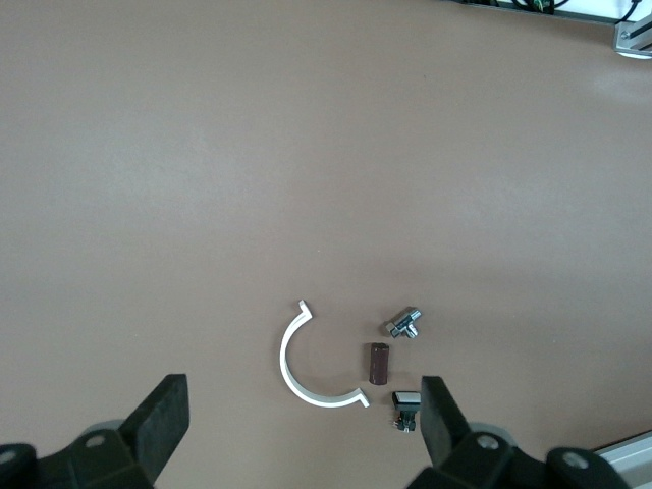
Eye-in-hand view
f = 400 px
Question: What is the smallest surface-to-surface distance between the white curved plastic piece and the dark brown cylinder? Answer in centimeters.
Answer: around 2.0 cm

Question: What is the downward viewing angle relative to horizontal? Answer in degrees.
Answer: around 85 degrees

